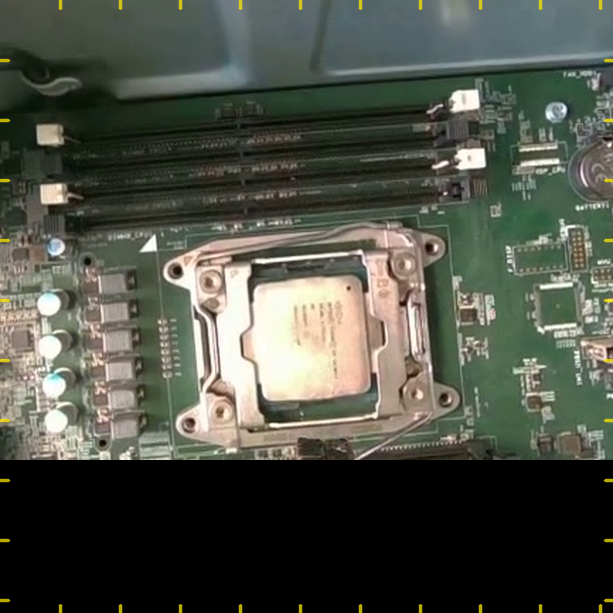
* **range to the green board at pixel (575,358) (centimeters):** 20.9
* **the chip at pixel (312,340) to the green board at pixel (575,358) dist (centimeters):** 9.9
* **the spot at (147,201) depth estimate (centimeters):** 20.3
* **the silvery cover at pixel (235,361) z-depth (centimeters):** 19.6
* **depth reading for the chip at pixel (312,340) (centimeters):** 19.6
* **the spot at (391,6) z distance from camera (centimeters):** 15.1
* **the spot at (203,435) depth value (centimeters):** 20.0
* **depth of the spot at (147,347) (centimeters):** 20.1
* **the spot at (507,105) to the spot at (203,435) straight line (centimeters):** 16.6
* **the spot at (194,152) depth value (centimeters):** 20.4
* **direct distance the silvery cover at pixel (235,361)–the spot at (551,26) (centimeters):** 15.1
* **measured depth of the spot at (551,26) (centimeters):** 17.8
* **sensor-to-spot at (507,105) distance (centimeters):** 21.2
